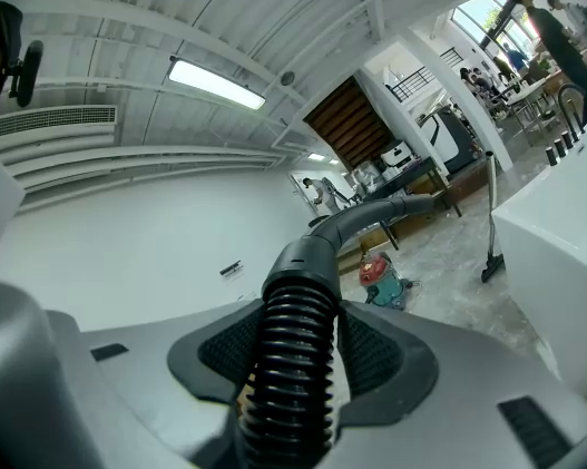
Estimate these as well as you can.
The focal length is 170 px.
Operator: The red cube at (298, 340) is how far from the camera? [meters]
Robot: No red cube in this image
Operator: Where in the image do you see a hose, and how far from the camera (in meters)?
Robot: (290, 371), 0.08 m
